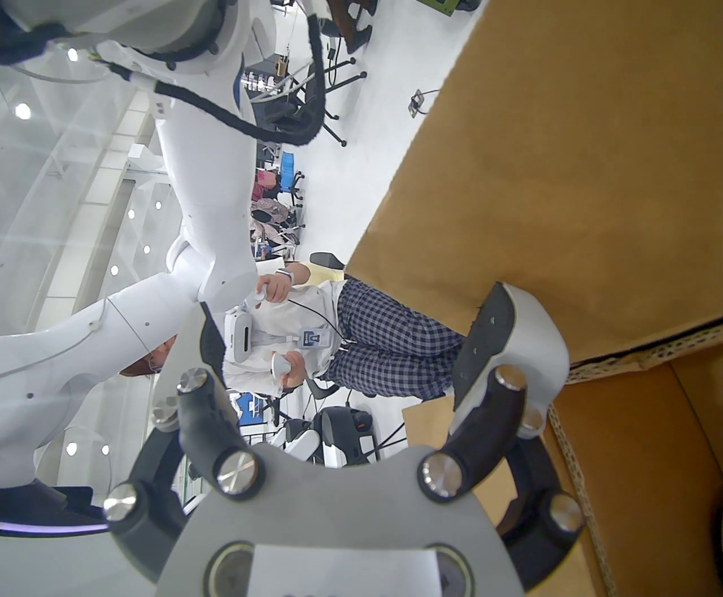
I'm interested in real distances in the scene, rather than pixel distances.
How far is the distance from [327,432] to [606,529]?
1861 millimetres

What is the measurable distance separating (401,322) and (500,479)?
0.628m

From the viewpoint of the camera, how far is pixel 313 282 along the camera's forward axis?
101.3 centimetres

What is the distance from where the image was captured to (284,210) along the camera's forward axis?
3530mm

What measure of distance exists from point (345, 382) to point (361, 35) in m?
2.622

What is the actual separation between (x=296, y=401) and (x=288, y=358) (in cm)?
295.6

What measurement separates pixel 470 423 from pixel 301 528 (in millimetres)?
45

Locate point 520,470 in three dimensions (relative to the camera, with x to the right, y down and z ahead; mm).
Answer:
(47, 50, 69)

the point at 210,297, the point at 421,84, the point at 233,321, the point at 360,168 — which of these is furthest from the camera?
the point at 360,168

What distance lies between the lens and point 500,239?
0.094 meters

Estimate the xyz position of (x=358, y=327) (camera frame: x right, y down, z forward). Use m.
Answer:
(0.026, 0.125, 0.859)

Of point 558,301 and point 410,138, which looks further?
point 410,138

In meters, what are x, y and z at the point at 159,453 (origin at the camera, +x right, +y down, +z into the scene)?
(-0.052, 0.045, 0.071)

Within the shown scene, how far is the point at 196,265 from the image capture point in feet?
1.124

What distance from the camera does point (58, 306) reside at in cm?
332.5

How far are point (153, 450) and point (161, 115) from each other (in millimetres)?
232

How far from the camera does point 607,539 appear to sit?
102 millimetres

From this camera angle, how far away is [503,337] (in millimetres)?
81

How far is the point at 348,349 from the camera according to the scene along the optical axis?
90.4 centimetres

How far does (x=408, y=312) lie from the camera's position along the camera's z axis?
777 mm

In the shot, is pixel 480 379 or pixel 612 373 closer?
pixel 480 379

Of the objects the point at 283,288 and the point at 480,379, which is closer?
the point at 480,379

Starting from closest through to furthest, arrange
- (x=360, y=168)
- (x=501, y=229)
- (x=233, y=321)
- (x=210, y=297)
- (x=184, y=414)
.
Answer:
1. (x=184, y=414)
2. (x=501, y=229)
3. (x=210, y=297)
4. (x=233, y=321)
5. (x=360, y=168)
